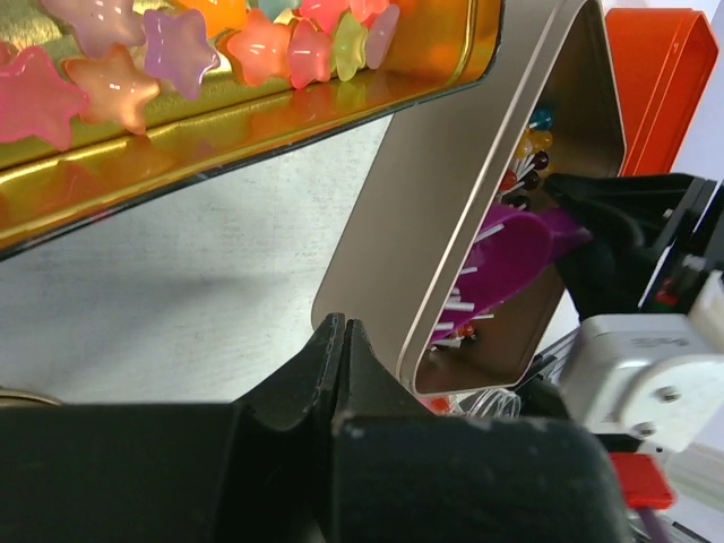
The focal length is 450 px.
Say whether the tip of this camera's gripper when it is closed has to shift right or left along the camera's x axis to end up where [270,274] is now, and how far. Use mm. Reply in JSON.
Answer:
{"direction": "left", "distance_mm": 31}

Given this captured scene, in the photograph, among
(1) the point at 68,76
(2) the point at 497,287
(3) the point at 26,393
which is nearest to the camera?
(1) the point at 68,76

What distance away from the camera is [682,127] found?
457mm

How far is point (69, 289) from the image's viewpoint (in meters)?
0.126

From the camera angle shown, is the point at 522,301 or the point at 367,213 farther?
the point at 522,301

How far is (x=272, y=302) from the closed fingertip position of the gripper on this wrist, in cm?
5.1

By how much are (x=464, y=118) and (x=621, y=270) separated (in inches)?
4.00

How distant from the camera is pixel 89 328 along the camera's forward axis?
0.443ft

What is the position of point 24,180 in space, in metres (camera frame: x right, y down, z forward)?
(-0.077, -0.022, 0.101)

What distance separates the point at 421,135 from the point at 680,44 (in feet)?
0.839

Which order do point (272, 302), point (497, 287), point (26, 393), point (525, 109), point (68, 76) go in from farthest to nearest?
point (497, 287)
point (272, 302)
point (525, 109)
point (26, 393)
point (68, 76)

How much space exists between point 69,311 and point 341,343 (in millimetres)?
81

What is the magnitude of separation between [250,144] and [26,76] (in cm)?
5.0

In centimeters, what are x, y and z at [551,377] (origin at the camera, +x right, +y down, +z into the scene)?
(27.9, 14.7, 64.5)

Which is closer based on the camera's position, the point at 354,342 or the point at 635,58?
the point at 354,342

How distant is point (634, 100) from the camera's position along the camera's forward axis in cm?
33.1

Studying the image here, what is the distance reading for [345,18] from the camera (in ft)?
0.487

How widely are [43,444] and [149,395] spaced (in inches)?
5.62

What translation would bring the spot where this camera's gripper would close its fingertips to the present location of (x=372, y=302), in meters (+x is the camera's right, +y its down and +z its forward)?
(0.010, -0.006, 0.037)

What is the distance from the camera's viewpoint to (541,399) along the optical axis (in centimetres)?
57.8

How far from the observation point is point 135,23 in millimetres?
107

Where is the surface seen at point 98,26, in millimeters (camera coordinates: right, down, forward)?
(-61, -58, 102)

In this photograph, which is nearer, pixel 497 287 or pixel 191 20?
pixel 191 20

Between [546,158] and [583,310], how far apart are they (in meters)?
0.122

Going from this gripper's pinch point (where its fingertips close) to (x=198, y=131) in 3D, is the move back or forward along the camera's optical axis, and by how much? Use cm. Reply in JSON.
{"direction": "back", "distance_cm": 2.7}

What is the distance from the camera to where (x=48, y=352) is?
0.128 m

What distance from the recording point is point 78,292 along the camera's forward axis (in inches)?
5.06
